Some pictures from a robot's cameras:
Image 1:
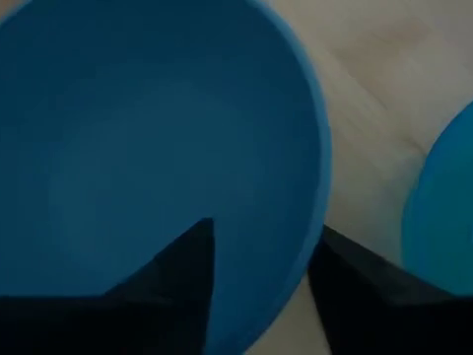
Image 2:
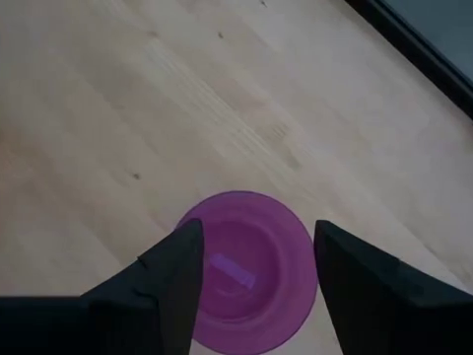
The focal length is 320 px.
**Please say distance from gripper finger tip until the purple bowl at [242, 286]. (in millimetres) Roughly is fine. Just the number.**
173

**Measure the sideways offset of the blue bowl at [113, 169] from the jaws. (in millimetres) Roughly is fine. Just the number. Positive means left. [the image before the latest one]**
67

